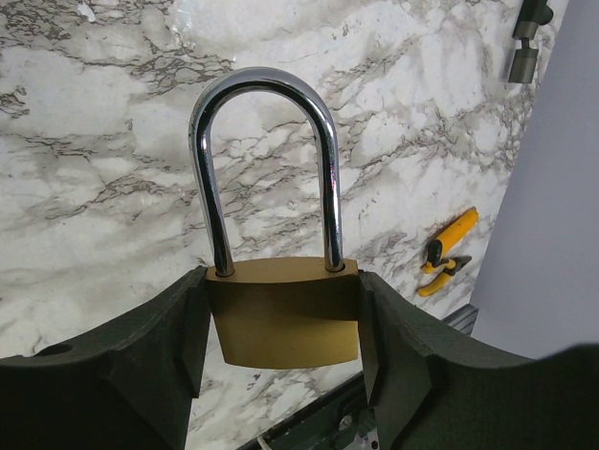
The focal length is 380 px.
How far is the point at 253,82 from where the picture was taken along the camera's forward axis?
11.4 centimetres

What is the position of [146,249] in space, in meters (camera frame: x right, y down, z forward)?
(-0.102, 0.016, 0.252)

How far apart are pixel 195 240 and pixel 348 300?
0.164 m

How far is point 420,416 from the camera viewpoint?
0.218 feet

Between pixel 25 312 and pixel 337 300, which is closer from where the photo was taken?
pixel 337 300

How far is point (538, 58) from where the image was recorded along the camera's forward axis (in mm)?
551

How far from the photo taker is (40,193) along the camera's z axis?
0.200m

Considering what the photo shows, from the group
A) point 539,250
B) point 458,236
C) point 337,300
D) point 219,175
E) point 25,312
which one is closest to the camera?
point 337,300

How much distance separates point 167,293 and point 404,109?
0.335 metres

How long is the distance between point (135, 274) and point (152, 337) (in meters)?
0.187

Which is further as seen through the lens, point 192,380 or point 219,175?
point 219,175

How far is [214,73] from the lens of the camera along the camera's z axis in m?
0.240

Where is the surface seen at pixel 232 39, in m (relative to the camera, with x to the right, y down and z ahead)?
(-0.042, -0.118, 0.240)

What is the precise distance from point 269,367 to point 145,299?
14.8cm

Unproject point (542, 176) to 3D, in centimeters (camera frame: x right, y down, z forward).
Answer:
(41.3, -8.2, 63.1)

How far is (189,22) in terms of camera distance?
0.219 m

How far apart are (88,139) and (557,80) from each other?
0.680 metres

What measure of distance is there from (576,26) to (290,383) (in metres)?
0.661

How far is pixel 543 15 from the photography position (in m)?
0.466

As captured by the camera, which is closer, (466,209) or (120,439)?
(120,439)

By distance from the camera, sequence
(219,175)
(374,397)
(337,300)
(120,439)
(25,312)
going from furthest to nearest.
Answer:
(219,175) → (25,312) → (337,300) → (374,397) → (120,439)

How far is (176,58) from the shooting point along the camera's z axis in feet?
0.728

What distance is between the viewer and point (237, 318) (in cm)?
14.4
